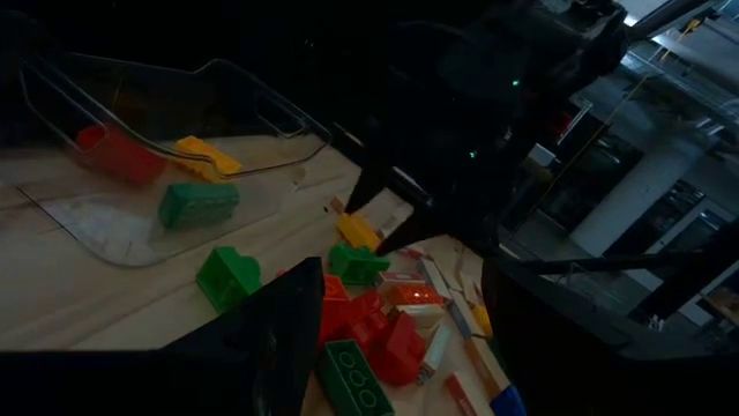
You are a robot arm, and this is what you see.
Prompt: In a horizontally mirrored copy of this shot, the yellow brick near (196, 143) sits on which side of the bright green studded brick near (358, 265), left or right?
Response: right

Prompt: In a pixel editor, which arrow, left or right, would you hold to drag a marker placed on the bright green studded brick near (358, 265) over to the yellow brick near (196, 143)?
Response: left

